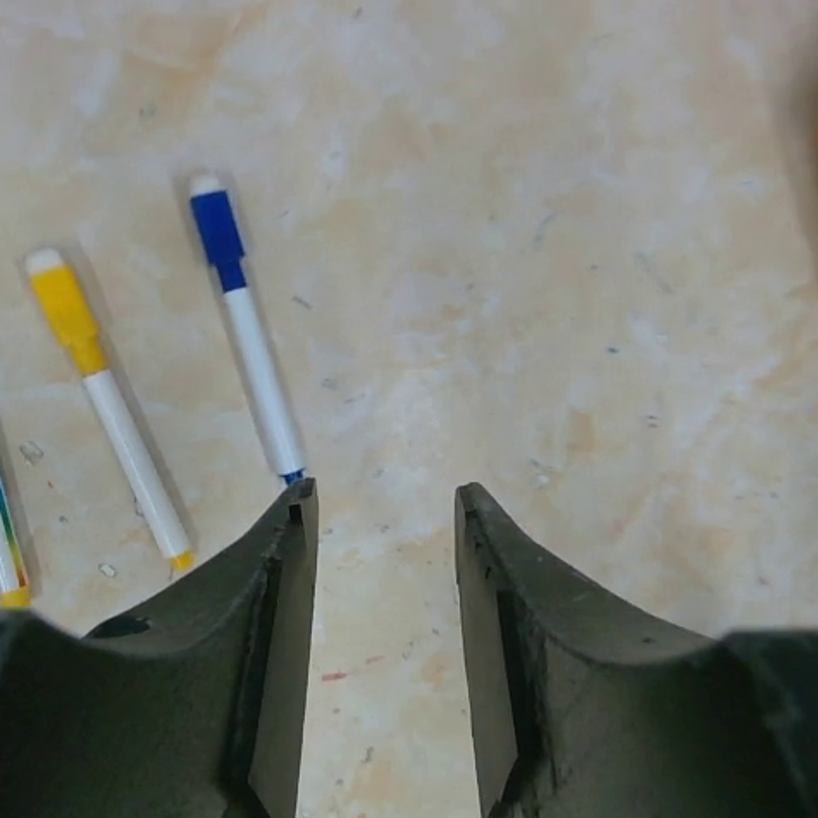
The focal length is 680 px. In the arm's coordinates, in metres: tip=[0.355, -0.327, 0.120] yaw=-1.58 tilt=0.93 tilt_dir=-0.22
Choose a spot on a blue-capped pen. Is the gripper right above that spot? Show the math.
Blue-capped pen: at (250, 362)
Going straight down, the gripper lands at: (318, 474)
Gap right in the picture ≈ -0.025 m
Gap up in the picture ≈ 0.041 m
Picture right, in the arm's axes = (cos(yaw), sin(yaw)) = (cos(-1.58), sin(-1.58)) = (-0.009, -1.000)
Picture up, in the arm's axes = (-sin(yaw), cos(yaw)) = (1.000, -0.009)
Move = gap right * picture right + gap up * picture up = -0.025 * (-0.009, -1.000) + 0.041 * (1.000, -0.009) = (0.041, 0.025) m
Target = tip + move = (0.355, -0.327) + (0.041, 0.025) = (0.396, -0.302) m
Distance to move = sqrt(0.041^2 + 0.025^2) = 0.048 m
Lined up (within 0.02 m)? 0.048 >= 0.02, so no
